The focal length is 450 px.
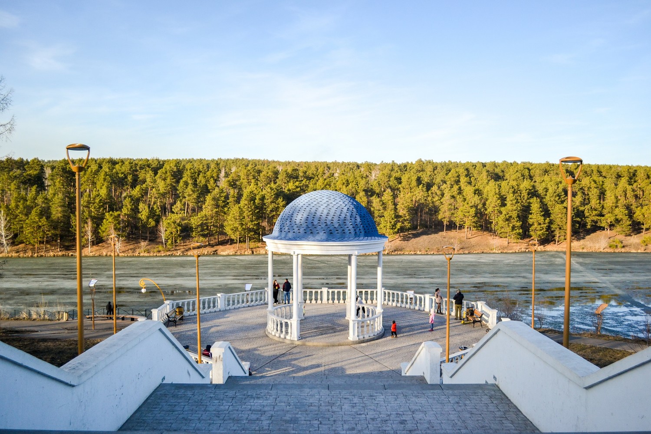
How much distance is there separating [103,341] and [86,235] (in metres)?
72.8

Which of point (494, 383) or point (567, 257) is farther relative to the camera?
point (567, 257)

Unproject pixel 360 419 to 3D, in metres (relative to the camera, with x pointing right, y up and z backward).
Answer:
(0.51, -2.93, -6.52)

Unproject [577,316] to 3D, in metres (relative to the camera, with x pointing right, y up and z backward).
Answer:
(15.38, -6.06, -27.53)

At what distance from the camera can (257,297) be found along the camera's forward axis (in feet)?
77.1

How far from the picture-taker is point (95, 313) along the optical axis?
26656 millimetres

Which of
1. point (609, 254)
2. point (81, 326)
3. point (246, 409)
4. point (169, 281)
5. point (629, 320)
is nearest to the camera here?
point (246, 409)

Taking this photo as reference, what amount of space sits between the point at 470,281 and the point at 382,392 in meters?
36.6

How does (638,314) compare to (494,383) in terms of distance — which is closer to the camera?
(494,383)

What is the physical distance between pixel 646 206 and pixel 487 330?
3019 inches

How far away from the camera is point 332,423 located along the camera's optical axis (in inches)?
250

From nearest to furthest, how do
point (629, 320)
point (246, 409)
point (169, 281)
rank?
point (246, 409), point (629, 320), point (169, 281)

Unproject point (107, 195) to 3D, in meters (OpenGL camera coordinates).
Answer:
(-36.47, 3.60, -75.44)

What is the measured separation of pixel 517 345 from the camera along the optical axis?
708 centimetres

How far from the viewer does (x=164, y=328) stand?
26.1 ft

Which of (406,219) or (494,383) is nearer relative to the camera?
(494,383)

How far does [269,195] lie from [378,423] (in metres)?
69.5

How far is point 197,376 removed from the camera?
9758 millimetres

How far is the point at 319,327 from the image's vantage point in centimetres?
1819

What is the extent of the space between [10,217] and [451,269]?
213 feet

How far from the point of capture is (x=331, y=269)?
52594 mm

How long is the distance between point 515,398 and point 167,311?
15.6 metres

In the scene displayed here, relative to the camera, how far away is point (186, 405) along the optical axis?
6840mm
